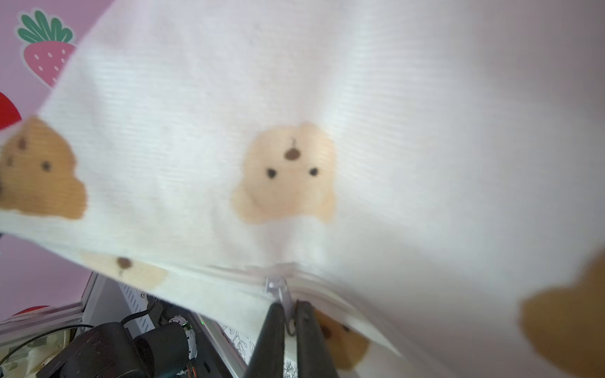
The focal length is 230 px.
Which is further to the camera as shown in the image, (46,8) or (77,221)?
(46,8)

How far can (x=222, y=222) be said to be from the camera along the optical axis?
0.288ft

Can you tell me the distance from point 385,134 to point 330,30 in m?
0.032

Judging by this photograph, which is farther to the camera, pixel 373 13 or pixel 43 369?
pixel 43 369

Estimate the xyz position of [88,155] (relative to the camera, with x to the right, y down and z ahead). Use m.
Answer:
(-0.068, -0.010, 0.070)

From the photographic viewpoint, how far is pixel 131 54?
66mm

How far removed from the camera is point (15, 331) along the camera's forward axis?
44.1 cm

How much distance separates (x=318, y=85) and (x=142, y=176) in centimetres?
6.4

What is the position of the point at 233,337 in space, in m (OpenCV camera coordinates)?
(-0.094, 0.185, 0.310)

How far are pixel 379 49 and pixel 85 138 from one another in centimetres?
9.2

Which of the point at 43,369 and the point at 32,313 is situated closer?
the point at 43,369

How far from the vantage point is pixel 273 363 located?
0.065 meters

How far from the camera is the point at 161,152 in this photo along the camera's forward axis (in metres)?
0.074

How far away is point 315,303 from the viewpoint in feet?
0.303

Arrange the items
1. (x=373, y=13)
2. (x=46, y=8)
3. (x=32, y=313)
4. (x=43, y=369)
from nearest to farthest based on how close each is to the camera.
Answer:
(x=373, y=13)
(x=43, y=369)
(x=46, y=8)
(x=32, y=313)

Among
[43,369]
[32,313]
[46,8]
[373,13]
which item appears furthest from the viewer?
[32,313]

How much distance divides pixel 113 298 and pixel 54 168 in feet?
1.767

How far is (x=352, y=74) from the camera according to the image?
7.0 centimetres

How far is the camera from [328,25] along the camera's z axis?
6.8 cm

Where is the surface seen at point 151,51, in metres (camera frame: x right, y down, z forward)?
(-0.045, -0.038, 0.067)

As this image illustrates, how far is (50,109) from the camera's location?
0.215ft

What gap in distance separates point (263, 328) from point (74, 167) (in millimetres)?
77

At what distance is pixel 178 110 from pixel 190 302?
7.6cm
